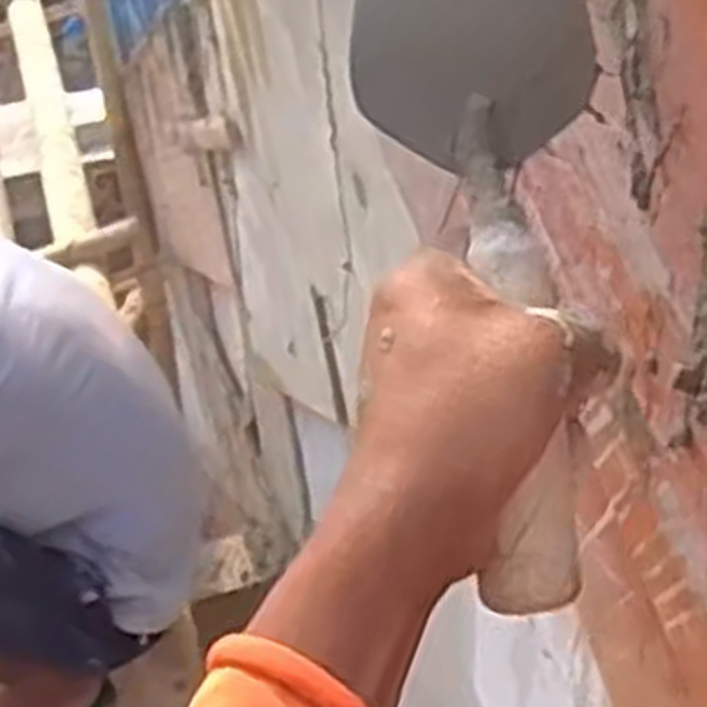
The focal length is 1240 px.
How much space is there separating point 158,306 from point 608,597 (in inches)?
91.36

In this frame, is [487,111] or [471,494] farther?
[487,111]

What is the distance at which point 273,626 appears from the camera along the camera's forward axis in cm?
36.0

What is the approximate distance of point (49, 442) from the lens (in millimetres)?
1411

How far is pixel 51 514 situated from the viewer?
57.05 inches

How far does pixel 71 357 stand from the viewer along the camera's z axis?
1382mm

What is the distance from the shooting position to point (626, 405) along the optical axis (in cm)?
52.8

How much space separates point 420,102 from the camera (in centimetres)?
44.4

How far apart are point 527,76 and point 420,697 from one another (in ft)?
2.93

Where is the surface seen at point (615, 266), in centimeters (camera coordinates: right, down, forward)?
(10.9, -3.6, 50.7)

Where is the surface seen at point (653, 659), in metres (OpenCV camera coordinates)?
(0.138, 0.140, 0.576)

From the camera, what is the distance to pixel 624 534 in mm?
566

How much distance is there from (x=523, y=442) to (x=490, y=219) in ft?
0.27

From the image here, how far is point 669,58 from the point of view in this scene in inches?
16.56

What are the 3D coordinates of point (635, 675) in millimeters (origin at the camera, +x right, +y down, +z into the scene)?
(137, 155, 609)

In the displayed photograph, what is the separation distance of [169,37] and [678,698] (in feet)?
4.30

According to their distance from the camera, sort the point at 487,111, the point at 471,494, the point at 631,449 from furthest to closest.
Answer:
the point at 631,449
the point at 487,111
the point at 471,494

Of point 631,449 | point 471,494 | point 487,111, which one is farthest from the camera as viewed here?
point 631,449

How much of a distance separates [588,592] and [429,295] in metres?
0.29

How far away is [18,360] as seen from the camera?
1.28 meters

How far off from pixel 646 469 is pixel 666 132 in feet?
0.52
